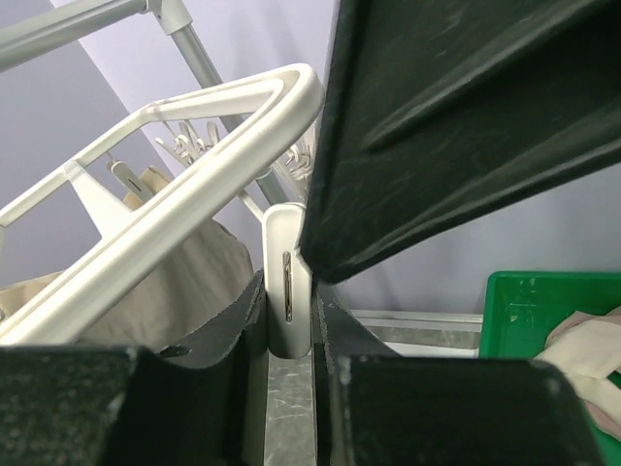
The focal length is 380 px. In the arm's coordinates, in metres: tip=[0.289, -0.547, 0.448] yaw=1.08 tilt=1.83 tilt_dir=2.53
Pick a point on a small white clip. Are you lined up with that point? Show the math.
Small white clip: at (288, 243)
Where the gripper would land if it went straight down: (294, 280)
Gap right in the image ≈ 0.013 m
Gap up in the image ≈ -0.022 m (measured in the arm's xy plane; from this camera angle, the point appears above the landing spot)
Image right, in the arm's axes = (cos(yaw), sin(yaw)) = (cos(1.08), sin(1.08)) = (0.471, 0.882)
Image up, in the arm's axes = (-sin(yaw), cos(yaw)) = (-0.882, 0.471)
Move = gap right · image right + gap up · image up = 0.013 · (0.471, 0.882) + (-0.022) · (-0.882, 0.471) = (0.026, 0.001) m
New position = tip + move = (0.289, -0.547) + (0.026, 0.001) = (0.315, -0.546) m
Distance to move = √(0.026² + 0.001²) = 0.026 m
Lined up (within 0.02 m)? 0.026 ≥ 0.02, so no
